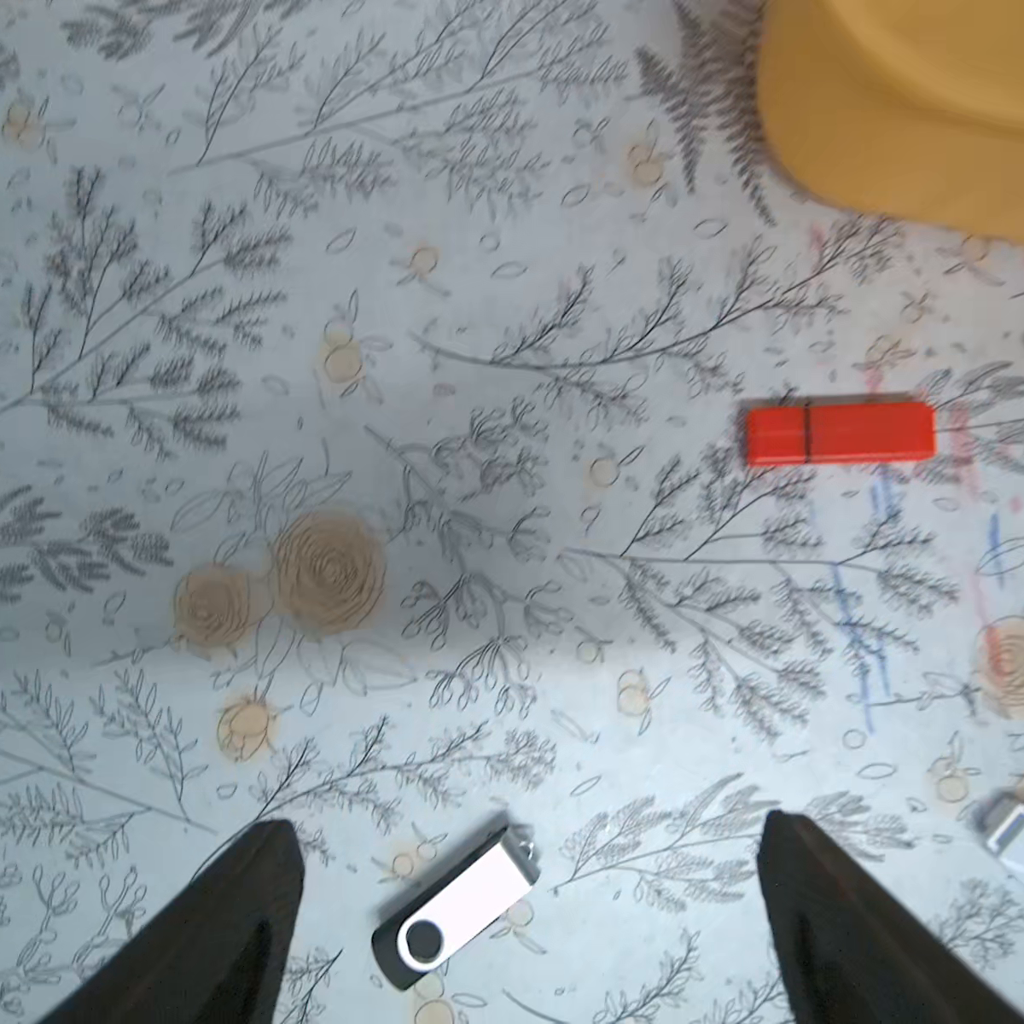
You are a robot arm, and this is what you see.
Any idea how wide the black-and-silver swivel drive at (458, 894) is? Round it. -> ~2 centimetres
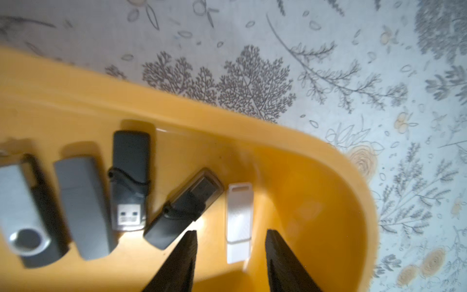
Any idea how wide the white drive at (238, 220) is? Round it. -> ~2 centimetres
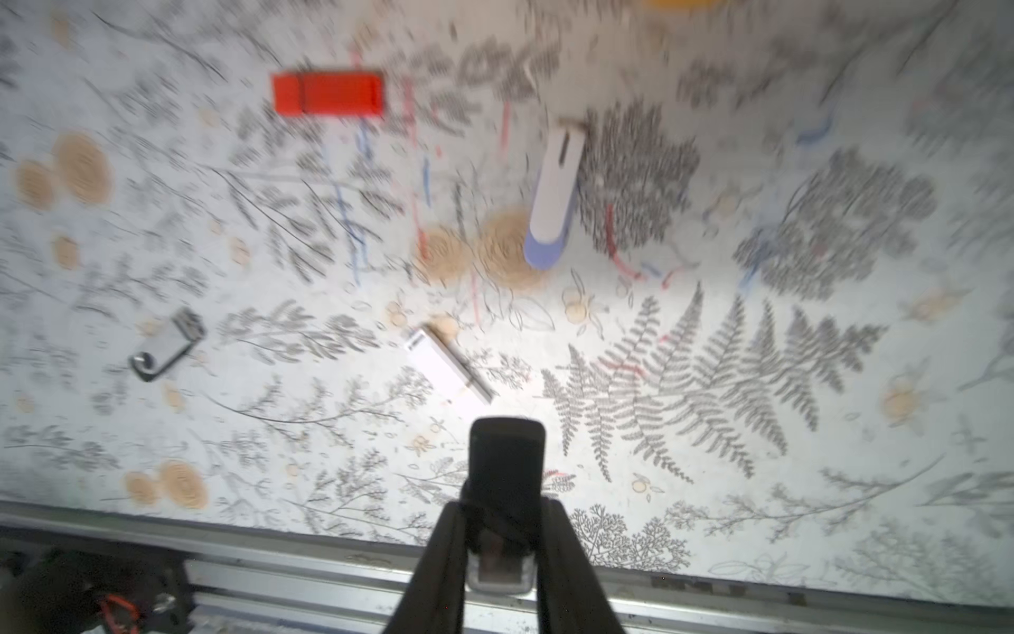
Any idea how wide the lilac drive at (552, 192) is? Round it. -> ~2 centimetres
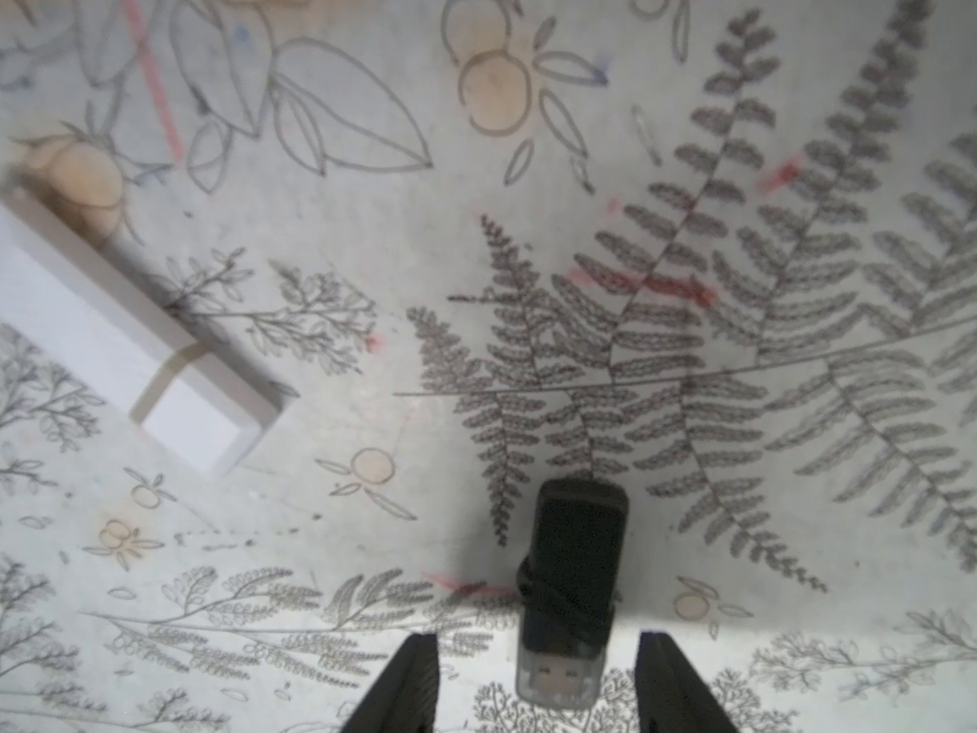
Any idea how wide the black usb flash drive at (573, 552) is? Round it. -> ~2 centimetres
